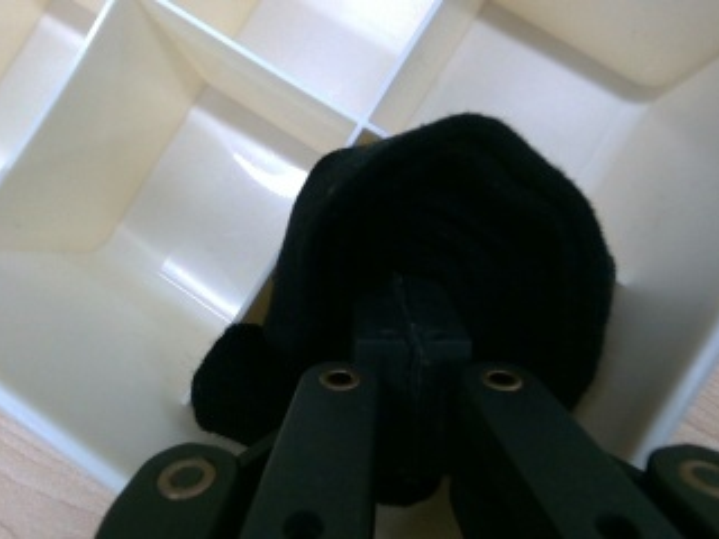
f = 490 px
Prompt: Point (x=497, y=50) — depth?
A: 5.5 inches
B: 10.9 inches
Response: A: 5.5 inches

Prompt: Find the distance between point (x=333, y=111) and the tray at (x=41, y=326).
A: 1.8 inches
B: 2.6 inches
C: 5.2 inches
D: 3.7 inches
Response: B: 2.6 inches

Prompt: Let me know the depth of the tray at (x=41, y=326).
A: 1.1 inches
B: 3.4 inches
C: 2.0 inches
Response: B: 3.4 inches

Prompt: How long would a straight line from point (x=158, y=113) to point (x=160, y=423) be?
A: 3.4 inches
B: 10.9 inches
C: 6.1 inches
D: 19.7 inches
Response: A: 3.4 inches

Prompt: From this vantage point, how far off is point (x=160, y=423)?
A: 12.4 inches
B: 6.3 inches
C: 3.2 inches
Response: C: 3.2 inches

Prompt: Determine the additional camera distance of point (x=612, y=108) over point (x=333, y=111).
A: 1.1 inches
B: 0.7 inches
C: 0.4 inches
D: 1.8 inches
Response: D: 1.8 inches

